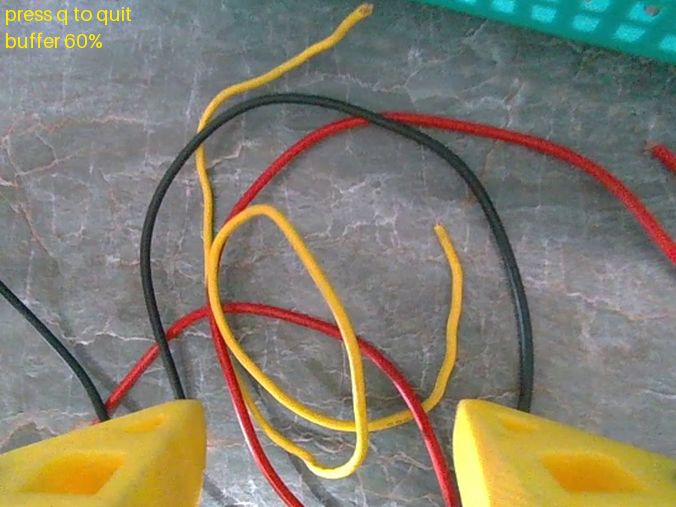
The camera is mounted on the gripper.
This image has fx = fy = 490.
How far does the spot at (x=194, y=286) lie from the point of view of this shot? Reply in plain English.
Around 0.161m.
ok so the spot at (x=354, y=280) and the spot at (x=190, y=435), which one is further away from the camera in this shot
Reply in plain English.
The spot at (x=354, y=280) is deeper.
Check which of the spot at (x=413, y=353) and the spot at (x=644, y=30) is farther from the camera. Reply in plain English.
The spot at (x=413, y=353) sits farther back.
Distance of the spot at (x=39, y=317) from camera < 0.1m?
No.
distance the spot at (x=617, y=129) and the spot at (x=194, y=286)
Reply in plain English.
Around 0.137m, point to point.
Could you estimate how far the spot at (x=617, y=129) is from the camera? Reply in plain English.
That's 0.137m.
